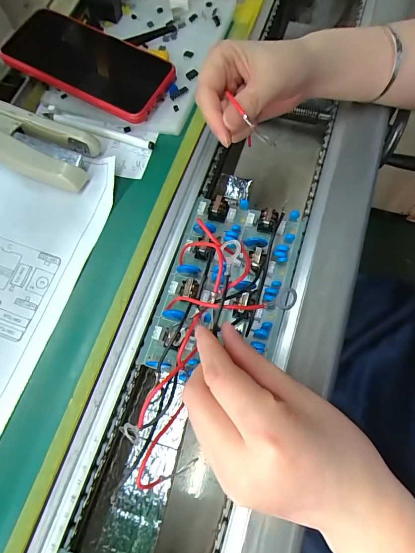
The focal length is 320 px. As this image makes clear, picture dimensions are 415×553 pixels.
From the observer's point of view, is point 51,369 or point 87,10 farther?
point 87,10

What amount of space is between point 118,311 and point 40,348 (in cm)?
7.1

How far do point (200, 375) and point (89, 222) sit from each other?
192mm

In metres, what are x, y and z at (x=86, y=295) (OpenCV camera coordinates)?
(-0.101, 0.015, 0.267)

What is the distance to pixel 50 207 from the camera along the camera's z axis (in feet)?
0.98

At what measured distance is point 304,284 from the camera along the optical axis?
263mm

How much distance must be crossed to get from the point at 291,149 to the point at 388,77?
6.79 inches

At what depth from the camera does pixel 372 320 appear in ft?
1.31

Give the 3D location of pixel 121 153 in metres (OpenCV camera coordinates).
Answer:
(-0.083, -0.120, 0.315)

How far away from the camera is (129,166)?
0.31m

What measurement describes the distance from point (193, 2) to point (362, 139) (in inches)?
9.49

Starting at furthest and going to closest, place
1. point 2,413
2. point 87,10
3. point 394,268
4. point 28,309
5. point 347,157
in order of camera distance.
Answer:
point 394,268, point 87,10, point 347,157, point 28,309, point 2,413

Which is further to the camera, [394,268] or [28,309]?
[394,268]

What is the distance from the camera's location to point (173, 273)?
0.28 m

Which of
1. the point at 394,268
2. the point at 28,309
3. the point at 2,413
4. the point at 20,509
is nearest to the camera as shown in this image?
the point at 20,509

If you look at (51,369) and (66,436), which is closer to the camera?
(66,436)

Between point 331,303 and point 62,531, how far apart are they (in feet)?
0.82

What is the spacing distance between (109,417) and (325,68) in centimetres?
32.0

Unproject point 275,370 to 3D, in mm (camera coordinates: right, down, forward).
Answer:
(37, 51, 176)

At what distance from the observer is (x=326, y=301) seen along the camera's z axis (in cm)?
25.6

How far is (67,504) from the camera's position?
223 mm

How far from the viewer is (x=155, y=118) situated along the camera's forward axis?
1.035 ft

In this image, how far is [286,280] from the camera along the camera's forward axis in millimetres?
275
